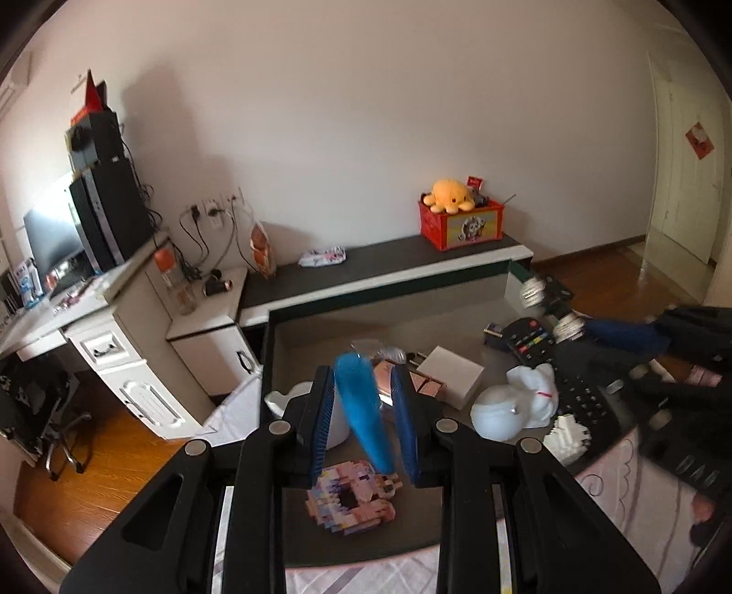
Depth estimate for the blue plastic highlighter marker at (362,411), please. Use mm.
114
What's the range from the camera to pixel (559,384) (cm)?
18.1
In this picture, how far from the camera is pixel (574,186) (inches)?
50.3
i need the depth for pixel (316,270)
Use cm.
109.9
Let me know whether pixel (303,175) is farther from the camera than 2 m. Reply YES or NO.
NO.
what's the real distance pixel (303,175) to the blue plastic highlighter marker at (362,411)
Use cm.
107.8
